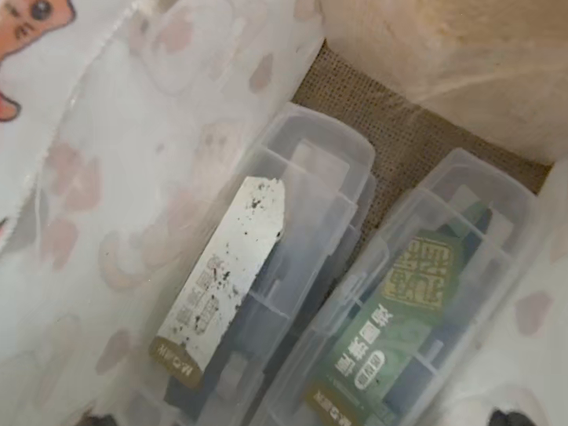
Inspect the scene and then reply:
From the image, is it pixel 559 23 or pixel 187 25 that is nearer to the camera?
pixel 559 23

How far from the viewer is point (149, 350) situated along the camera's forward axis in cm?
19.6

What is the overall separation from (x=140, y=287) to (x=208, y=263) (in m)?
0.025

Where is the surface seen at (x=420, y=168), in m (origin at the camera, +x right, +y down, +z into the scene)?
(0.055, -0.018, 0.212)

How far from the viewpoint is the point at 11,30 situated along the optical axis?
0.096 metres

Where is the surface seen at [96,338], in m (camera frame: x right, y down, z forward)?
(-0.058, 0.035, 0.173)

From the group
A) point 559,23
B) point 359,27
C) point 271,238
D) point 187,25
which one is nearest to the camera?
point 559,23

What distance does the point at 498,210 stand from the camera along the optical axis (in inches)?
7.53

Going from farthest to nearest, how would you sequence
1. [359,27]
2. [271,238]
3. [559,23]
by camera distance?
[271,238] > [359,27] > [559,23]

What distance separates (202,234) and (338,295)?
54 mm

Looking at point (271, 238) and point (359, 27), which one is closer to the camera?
point (359, 27)

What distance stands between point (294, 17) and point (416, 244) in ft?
0.279

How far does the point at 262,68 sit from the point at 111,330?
94 millimetres

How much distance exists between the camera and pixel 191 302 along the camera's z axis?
193 millimetres

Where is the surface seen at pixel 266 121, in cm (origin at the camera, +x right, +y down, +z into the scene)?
(-0.7, -3.4, 20.2)

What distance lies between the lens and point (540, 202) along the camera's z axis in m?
0.196

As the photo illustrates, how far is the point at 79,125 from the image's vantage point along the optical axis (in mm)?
123

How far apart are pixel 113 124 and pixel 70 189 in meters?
0.018

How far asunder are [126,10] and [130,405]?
136 millimetres

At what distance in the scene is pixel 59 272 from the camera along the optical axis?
14.2cm

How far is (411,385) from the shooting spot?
185 mm

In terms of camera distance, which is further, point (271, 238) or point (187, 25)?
point (271, 238)

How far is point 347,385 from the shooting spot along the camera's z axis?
185mm
